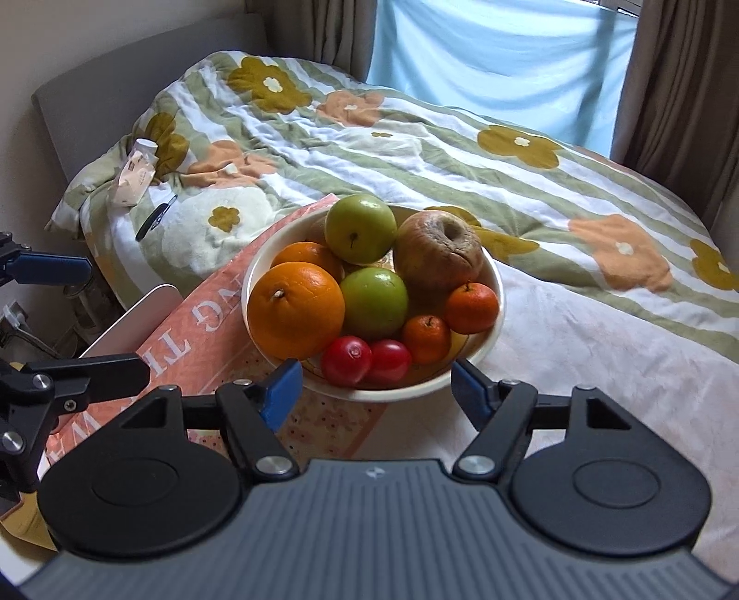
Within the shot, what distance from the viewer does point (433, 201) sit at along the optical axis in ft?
2.42

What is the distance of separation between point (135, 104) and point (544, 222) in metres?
1.30

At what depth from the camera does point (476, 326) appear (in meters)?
0.23

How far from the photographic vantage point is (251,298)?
200mm

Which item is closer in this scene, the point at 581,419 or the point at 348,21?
the point at 581,419

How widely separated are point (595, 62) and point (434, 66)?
0.71 metres

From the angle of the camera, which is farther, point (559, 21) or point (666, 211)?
point (559, 21)

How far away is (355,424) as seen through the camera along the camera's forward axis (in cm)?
21.5

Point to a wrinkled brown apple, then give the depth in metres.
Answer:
(439, 249), 0.238 metres

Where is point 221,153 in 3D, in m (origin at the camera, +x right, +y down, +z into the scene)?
(-0.423, -0.368, 0.841)

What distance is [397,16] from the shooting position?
1.19 meters

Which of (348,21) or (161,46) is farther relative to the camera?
(348,21)

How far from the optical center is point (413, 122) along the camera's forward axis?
99.7 cm

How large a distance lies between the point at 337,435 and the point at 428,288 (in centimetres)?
11.9

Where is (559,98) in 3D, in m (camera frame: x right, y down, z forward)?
(0.773, -0.786, 1.132)

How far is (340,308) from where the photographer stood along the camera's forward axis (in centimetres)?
20.2

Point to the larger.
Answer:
(296,310)

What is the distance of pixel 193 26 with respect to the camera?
93.1 cm

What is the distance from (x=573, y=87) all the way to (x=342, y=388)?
150.1 centimetres
